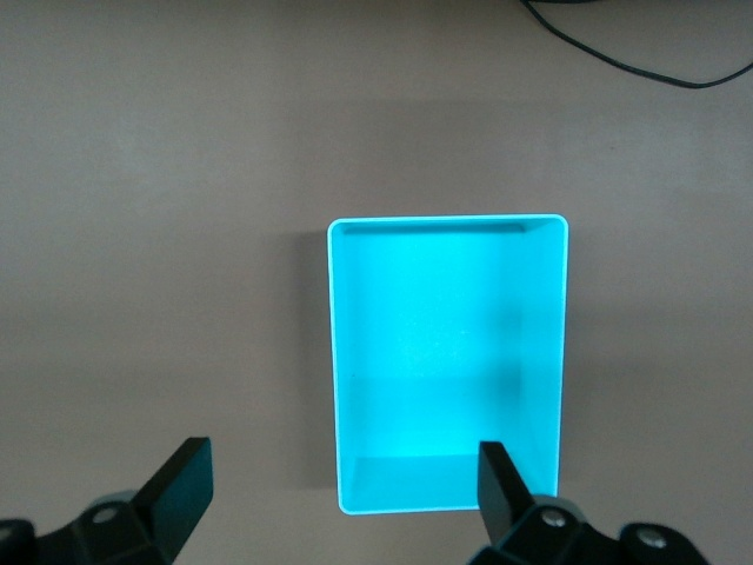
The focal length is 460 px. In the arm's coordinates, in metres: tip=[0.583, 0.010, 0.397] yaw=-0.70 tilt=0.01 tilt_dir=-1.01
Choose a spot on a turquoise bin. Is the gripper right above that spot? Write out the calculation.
Turquoise bin: pixel (448, 303)
Going straight down, the gripper lands at: (363, 295)
Offset right in the image ≈ 0.103 m
Offset up in the image ≈ -0.011 m
Image right, in the arm's axes = (cos(yaw), sin(yaw)) = (cos(-0.70), sin(-0.70)) = (0.765, -0.644)
Image up, in the arm's axes = (-sin(yaw), cos(yaw)) = (0.644, 0.765)
Move = offset right * image right + offset up * image up = 0.103 * (0.765, -0.644) + (-0.011) * (0.644, 0.765) = (0.072, -0.075) m
Target = tip + move = (0.583, 0.010) + (0.072, -0.075) = (0.655, -0.065) m
Distance to move = sqrt(0.072^2 + (-0.075)^2) = 0.104 m
Lined up (within 0.02 m)? 0.104 >= 0.02, so no
